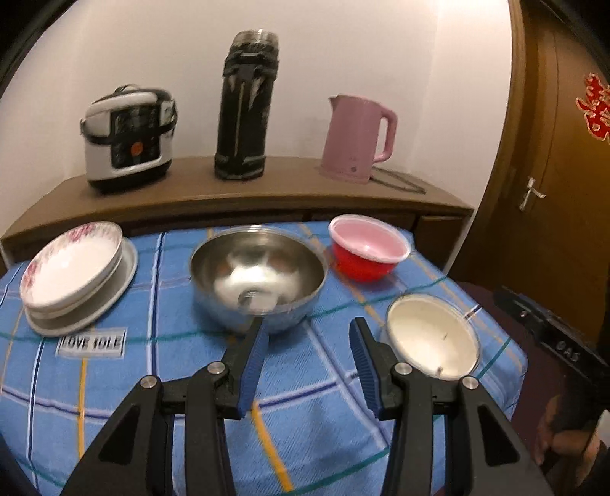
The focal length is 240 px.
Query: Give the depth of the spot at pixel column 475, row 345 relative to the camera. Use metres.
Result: 0.17 metres
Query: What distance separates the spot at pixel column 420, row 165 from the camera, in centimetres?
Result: 92 centimetres
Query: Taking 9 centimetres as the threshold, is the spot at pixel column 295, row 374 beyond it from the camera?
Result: yes
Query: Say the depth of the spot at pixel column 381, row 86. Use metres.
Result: 0.69 metres
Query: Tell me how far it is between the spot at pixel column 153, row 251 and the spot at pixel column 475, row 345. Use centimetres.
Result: 40 centimetres
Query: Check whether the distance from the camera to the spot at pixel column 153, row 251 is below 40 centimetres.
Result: yes
